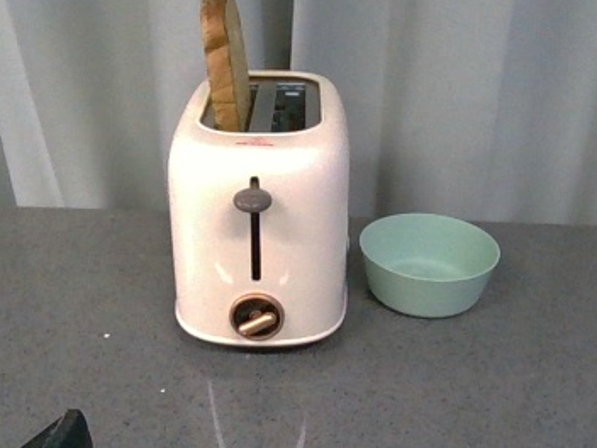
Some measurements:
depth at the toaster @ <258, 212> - 16.8 inches
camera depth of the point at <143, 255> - 26.1 inches
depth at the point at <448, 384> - 19.3 inches
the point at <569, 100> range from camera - 27.1 inches
